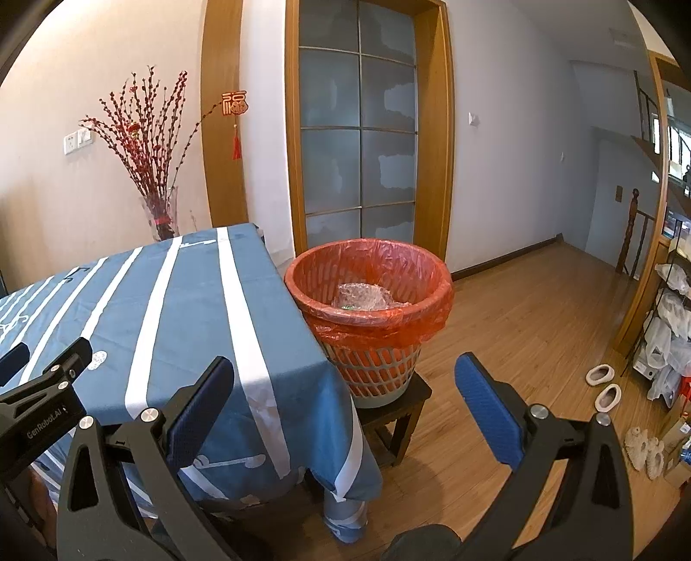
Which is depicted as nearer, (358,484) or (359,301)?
(358,484)

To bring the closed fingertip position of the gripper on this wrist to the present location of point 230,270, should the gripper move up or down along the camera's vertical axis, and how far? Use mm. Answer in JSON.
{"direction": "up", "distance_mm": 55}

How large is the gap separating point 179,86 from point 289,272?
0.633m

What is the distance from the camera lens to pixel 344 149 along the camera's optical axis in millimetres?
1441

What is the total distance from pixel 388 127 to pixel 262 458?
1.753 meters

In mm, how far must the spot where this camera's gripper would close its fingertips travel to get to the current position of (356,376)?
322

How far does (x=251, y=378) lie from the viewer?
0.228m

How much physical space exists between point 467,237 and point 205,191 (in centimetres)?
172.8

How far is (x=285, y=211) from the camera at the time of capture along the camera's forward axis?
114.8 centimetres

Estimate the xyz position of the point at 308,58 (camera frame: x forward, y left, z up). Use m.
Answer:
(1.081, 0.202, 1.228)

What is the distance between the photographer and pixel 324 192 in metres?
1.503

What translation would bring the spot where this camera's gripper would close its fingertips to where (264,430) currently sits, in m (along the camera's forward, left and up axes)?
(0.122, 0.090, -0.129)

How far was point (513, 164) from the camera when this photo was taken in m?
1.757

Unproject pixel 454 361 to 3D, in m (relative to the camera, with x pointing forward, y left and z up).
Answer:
(1.213, -0.550, -0.404)

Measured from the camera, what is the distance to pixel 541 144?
186.8 centimetres

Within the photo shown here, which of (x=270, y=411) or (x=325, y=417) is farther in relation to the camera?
(x=325, y=417)

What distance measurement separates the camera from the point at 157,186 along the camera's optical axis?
0.599 metres

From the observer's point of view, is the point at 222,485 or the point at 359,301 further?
the point at 359,301

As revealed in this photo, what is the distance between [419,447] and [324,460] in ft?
2.306

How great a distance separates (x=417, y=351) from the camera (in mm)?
442

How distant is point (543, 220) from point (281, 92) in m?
2.971

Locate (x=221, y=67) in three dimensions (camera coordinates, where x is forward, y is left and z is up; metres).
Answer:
(0.722, 0.494, 0.854)

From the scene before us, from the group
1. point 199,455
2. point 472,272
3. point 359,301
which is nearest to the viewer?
point 199,455

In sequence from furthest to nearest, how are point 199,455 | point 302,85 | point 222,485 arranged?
point 302,85
point 222,485
point 199,455

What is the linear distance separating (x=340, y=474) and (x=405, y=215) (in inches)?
69.03

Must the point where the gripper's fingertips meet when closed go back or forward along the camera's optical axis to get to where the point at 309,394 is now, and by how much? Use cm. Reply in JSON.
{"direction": "forward", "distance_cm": 12.5}

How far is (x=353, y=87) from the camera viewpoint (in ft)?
4.183
